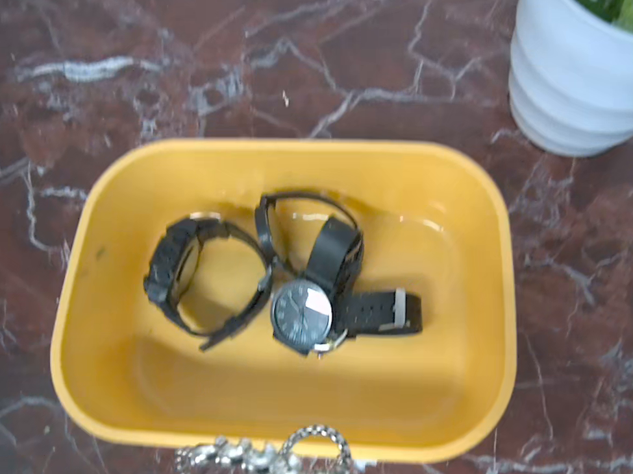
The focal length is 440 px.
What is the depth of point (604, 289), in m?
0.294
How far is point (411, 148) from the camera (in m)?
0.256
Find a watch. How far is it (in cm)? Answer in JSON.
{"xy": [176, 253], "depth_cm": 26.1}
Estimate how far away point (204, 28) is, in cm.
37.6
